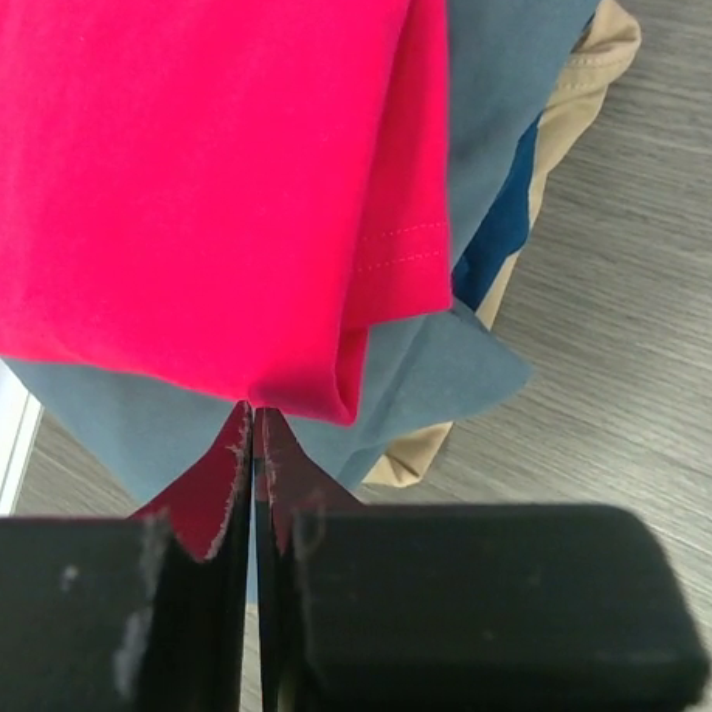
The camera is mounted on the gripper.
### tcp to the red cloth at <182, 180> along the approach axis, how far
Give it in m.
0.065

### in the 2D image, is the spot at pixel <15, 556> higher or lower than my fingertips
lower

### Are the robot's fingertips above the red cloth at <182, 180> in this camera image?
no

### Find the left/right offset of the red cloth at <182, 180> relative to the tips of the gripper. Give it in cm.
left by 2.1

